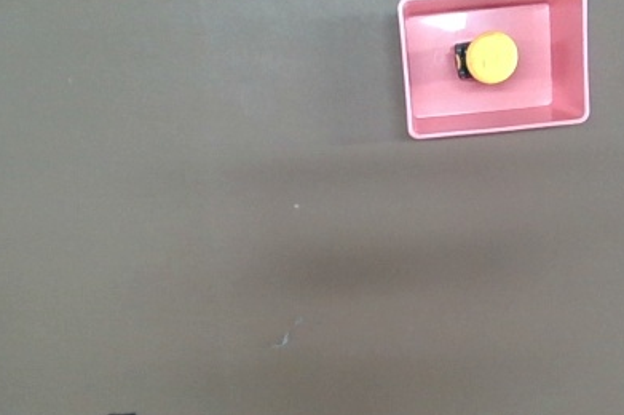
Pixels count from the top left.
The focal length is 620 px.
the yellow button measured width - 3.9 centimetres.
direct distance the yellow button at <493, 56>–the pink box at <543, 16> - 10.4 centimetres.
